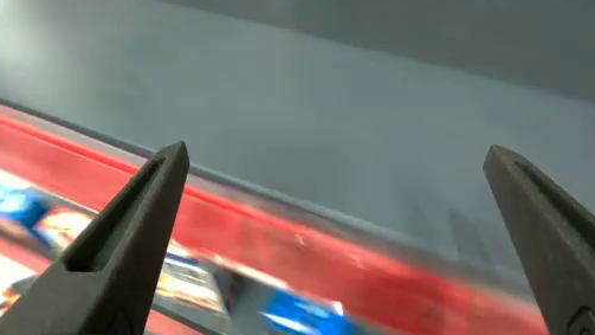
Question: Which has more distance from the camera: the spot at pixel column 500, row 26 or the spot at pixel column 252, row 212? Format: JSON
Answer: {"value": "spot at pixel column 500, row 26"}

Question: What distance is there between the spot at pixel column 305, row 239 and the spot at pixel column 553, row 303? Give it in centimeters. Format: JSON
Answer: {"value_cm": 10.8}

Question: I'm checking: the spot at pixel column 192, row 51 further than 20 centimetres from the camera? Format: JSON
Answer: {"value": true}

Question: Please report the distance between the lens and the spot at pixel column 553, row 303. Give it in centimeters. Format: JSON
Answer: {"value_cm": 8.7}

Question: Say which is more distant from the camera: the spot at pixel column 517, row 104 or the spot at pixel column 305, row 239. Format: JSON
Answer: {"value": "spot at pixel column 517, row 104"}

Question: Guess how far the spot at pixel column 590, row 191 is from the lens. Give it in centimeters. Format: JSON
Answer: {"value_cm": 19.1}

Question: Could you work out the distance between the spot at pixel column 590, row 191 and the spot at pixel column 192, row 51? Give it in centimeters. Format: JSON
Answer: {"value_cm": 25.2}

